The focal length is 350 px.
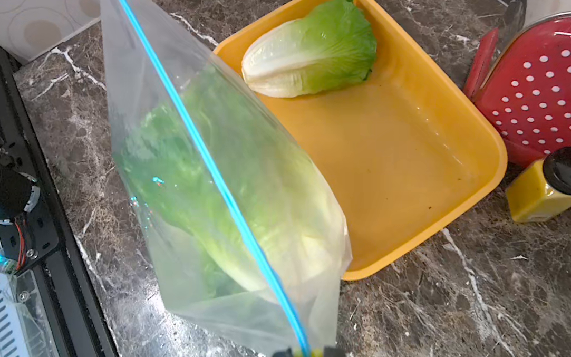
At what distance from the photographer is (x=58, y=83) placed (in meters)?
0.62

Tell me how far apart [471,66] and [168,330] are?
522mm

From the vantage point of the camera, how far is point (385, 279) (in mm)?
412

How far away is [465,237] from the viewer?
0.41m

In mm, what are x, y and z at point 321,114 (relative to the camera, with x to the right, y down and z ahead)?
(53, -86, 500)

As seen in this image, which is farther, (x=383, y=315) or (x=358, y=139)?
(x=358, y=139)

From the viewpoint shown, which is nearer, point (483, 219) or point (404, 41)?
point (483, 219)

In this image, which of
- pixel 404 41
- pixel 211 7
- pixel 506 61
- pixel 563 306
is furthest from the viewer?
pixel 211 7

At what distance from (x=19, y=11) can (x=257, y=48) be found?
477mm

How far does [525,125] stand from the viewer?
14.49 inches

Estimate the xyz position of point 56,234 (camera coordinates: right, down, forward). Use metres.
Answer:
(-0.304, 0.069, 0.496)

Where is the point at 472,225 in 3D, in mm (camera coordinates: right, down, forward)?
(228, 53, 416)

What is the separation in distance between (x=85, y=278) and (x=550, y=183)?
0.55m

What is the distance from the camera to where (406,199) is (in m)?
0.44

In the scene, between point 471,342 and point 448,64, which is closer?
point 471,342

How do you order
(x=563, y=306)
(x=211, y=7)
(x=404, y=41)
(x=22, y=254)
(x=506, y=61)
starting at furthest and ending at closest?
(x=211, y=7)
(x=22, y=254)
(x=404, y=41)
(x=563, y=306)
(x=506, y=61)

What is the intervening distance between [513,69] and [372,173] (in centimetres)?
19.0

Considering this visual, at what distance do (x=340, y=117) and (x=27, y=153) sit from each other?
1.556 feet

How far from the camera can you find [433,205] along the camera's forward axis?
427mm

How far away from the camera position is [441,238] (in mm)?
417

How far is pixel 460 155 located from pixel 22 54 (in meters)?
0.79

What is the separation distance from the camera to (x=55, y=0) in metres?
0.66

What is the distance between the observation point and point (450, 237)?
415 mm
